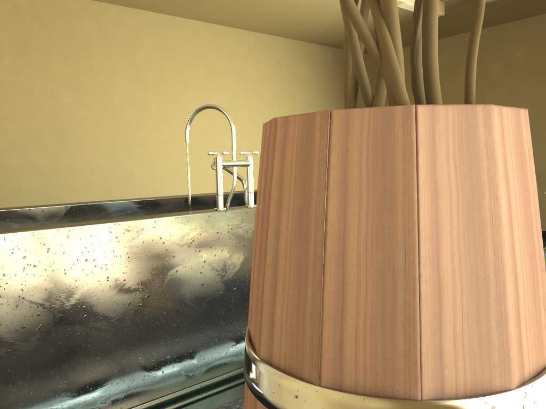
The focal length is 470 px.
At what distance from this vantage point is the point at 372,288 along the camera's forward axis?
26 centimetres

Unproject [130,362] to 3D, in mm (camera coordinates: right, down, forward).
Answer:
(-524, 611, 1742)

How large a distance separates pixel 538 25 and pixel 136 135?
5.01 metres

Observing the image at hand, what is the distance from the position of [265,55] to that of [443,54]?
2.60 meters

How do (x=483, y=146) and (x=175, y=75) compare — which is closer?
(x=483, y=146)

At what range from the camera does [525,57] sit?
234 inches

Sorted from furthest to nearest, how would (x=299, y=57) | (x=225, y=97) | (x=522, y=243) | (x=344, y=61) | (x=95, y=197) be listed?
(x=299, y=57) > (x=225, y=97) > (x=95, y=197) > (x=344, y=61) > (x=522, y=243)

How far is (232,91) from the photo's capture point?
6.02 meters

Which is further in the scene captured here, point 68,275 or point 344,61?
point 68,275

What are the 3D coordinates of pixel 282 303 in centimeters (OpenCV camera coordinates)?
(1, 7, 29)

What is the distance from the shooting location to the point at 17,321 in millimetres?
1495

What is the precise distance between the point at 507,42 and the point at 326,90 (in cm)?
247

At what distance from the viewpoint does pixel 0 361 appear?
1469mm

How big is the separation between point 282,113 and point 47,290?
5.31 m

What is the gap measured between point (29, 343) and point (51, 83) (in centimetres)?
378

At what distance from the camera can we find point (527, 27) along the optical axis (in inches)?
232

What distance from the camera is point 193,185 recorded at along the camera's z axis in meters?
5.71

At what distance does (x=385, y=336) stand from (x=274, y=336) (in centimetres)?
7

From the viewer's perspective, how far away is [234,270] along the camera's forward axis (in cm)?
202

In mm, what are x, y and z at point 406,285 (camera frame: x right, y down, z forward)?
(71, 47, 253)

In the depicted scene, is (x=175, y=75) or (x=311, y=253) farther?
(x=175, y=75)

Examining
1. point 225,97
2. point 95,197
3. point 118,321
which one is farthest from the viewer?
point 225,97

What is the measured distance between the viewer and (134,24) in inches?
203
